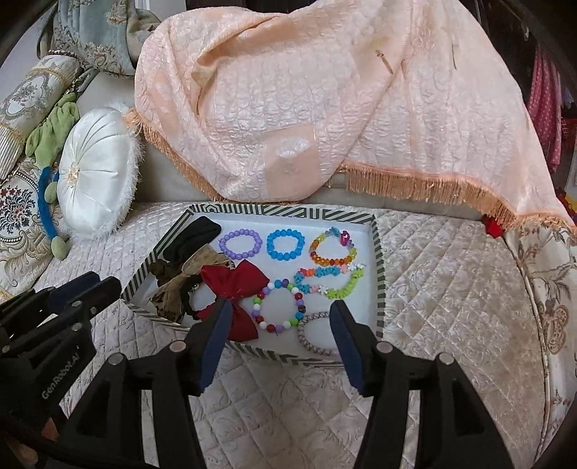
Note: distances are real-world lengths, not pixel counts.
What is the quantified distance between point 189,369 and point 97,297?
0.101 m

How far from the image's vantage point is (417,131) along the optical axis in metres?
0.270

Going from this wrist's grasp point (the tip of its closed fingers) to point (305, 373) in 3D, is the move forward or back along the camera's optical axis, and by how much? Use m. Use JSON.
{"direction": "forward", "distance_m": 0.070}

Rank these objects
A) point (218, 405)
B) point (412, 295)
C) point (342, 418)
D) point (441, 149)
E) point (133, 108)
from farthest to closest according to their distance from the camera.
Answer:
point (133, 108)
point (441, 149)
point (412, 295)
point (218, 405)
point (342, 418)

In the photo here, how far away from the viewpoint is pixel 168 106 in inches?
14.17

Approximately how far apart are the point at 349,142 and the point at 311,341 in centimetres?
29.0

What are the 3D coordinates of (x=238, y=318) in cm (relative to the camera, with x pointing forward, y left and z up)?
(23.5, 4.5, -7.9)

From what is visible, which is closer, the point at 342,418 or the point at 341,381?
the point at 342,418

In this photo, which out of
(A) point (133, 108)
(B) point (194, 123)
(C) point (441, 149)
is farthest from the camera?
(A) point (133, 108)

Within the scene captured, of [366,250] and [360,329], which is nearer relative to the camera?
[360,329]

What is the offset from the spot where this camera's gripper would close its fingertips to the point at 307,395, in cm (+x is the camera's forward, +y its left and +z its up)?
(5.2, -2.7, -11.0)

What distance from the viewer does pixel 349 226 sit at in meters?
0.339

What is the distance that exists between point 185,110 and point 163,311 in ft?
1.162

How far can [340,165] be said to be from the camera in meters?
0.346

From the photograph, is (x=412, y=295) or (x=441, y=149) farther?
(x=441, y=149)

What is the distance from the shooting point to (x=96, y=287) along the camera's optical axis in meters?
0.113

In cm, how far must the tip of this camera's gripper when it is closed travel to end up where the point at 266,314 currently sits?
13.3

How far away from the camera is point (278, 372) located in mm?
204

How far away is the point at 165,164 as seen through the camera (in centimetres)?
48.6

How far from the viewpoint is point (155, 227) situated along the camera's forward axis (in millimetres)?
436

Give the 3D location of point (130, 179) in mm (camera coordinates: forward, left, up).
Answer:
(403, 337, 154)

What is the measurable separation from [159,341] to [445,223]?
0.519 m

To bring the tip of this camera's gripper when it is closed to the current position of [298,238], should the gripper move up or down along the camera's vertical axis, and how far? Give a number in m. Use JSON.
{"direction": "up", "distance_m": 0.050}

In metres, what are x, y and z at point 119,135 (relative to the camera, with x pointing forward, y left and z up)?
(0.369, 0.373, 0.261)

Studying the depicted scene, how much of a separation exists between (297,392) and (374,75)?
1.453 feet

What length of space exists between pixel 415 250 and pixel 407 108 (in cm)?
23.2

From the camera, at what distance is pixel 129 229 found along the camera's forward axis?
445 mm
